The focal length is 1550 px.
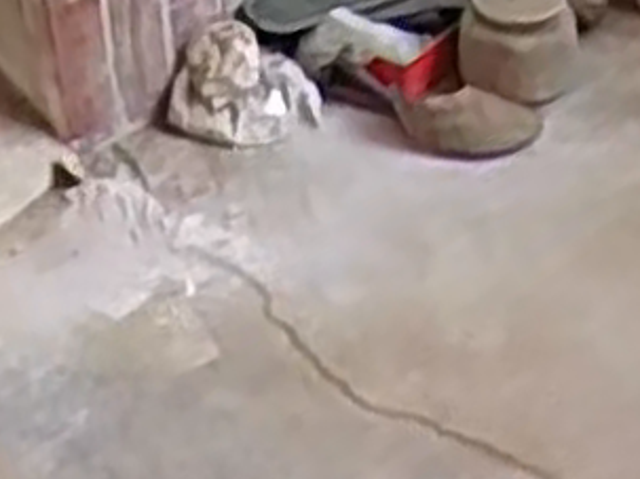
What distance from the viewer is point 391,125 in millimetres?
1662

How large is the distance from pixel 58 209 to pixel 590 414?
1.879 ft

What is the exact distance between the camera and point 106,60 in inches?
61.35

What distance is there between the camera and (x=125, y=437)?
4.284 ft

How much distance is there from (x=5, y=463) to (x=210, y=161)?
453mm

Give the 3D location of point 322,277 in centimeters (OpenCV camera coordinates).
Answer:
(0.2, 3.6, 147.5)

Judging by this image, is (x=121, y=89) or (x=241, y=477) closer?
(x=241, y=477)

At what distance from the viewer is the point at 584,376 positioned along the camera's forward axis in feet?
4.410

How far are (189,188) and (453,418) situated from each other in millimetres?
416

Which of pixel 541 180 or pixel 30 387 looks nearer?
pixel 30 387

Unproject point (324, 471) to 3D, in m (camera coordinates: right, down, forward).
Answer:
(0.004, 0.192, 1.285)

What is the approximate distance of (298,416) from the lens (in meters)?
1.329

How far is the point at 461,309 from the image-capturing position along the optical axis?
4.635 ft

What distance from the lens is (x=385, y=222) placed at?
1554 millimetres

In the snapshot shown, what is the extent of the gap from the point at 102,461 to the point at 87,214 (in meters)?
0.337

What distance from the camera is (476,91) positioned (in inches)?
64.89

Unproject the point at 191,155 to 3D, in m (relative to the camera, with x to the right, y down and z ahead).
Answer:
(-0.133, -0.088, 1.624)

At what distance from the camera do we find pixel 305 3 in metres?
1.685

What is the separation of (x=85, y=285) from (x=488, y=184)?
1.413ft

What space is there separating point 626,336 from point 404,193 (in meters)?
0.315
